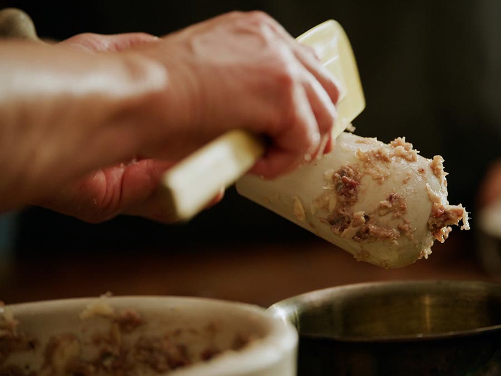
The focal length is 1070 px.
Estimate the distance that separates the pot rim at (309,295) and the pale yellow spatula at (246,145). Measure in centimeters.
about 17.0 centimeters

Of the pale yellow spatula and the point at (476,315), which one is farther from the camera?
the point at (476,315)

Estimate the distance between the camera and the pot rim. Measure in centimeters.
about 81.0 centimeters

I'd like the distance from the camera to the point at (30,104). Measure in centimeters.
about 59.2 centimeters

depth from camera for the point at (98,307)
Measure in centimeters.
about 72.0 centimeters

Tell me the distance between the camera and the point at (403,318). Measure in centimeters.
about 83.1 centimeters

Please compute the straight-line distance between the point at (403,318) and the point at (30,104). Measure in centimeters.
about 36.1 centimeters

